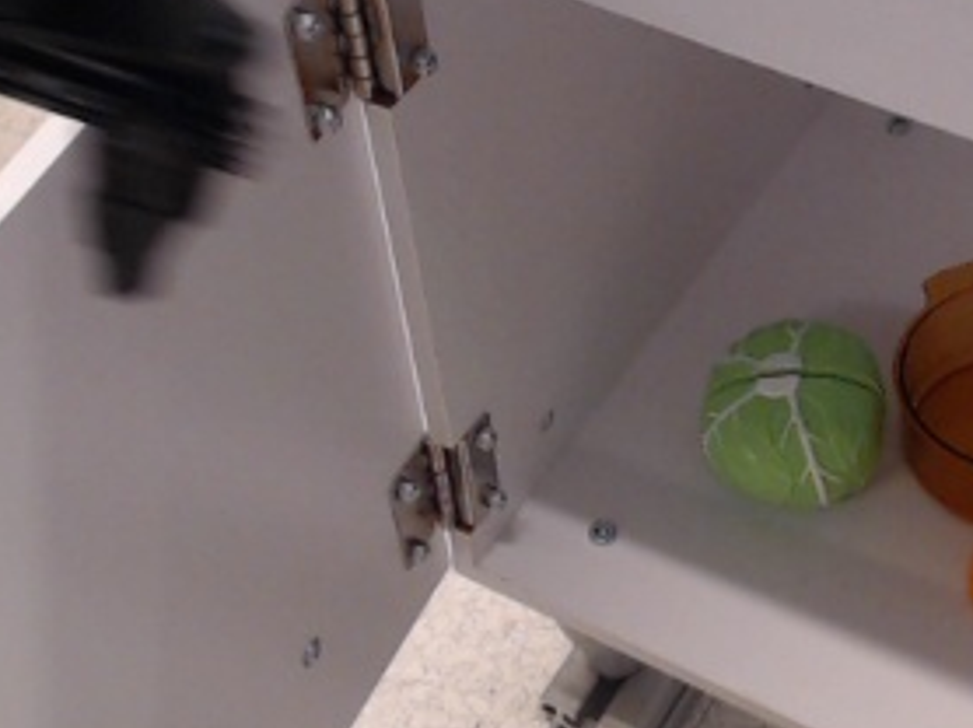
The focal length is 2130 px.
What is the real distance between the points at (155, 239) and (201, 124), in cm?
2.9
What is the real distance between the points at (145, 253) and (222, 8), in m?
0.055
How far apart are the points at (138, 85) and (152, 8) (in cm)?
1.5
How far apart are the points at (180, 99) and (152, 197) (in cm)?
2.0
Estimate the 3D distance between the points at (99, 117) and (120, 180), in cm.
1.3
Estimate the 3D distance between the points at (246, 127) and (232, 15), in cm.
2.3
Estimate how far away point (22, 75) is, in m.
0.383
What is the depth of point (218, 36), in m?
0.367
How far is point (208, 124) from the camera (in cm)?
37.8
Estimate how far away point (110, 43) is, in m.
0.364
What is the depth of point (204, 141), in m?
0.382
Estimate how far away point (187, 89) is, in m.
0.375
